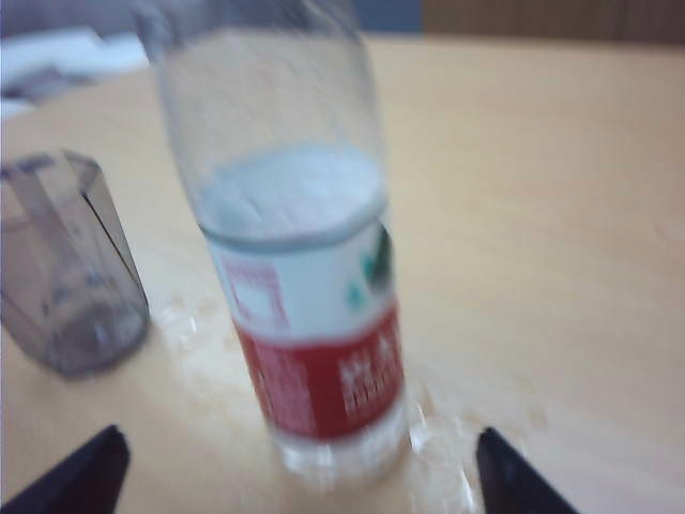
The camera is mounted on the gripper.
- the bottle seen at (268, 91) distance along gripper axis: 2.5 in
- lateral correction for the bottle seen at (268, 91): left
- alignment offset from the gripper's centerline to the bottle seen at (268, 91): 0.5 in left, then 2.1 in up
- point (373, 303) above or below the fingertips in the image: above
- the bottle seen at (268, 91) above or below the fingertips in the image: above
